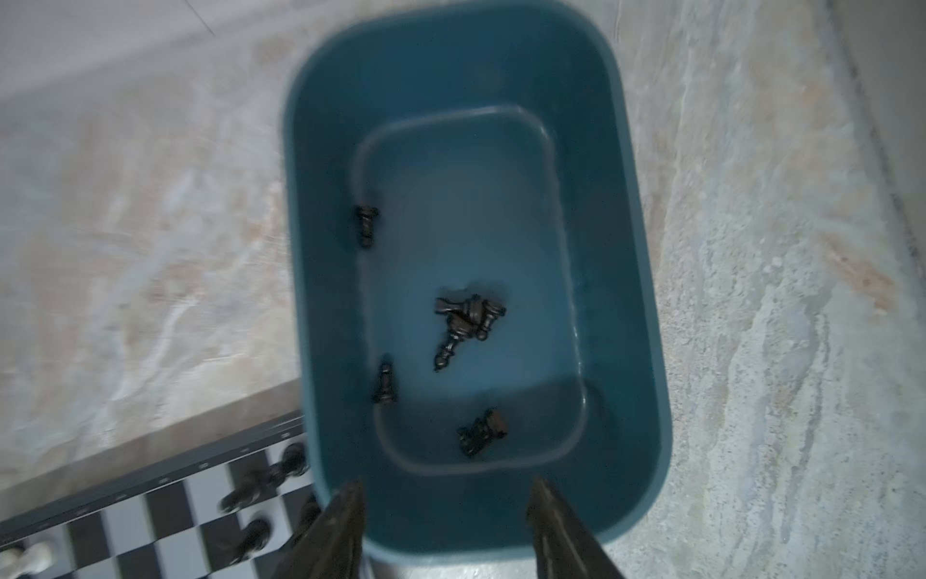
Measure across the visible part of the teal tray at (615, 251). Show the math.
True size: about 16.1 cm
Edges: (296, 306), (648, 258)
Size in pixels = sqrt((648 - 296)^2 + (306 - 258)^2) = 355 px
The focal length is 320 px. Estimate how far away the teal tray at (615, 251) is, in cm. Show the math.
Distance from the camera = focal length * true size / size in pixels = 320 * 16.1 / 355 = 14.5 cm
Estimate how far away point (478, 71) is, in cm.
18.7
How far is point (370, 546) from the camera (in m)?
0.147
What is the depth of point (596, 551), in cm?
6.6
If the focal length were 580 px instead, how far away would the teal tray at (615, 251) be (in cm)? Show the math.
Distance from the camera = focal length * true size / size in pixels = 580 * 16.1 / 355 = 26.3 cm
